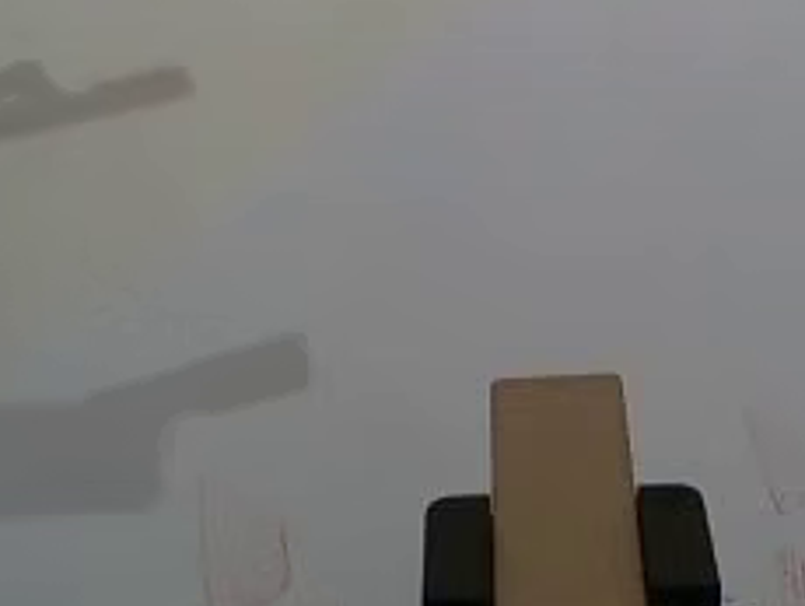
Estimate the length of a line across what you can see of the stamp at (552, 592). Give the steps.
Physical size ≈ 1.7 cm
Edges: (491, 595), (645, 589)
Size in pixels = √((645 − 491)² + (595 − 589)²) = 154 px
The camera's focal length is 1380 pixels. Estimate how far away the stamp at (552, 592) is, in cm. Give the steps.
Distance = focal length × physical size ÷ size in pixels = 1380 × 1.7 ÷ 154 = 15.2 cm
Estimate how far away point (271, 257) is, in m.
0.24
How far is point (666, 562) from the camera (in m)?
0.16
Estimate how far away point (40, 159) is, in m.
0.27
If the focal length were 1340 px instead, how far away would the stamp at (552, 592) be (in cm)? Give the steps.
Distance = focal length × physical size ÷ size in pixels = 1340 × 1.7 ÷ 154 = 14.8 cm
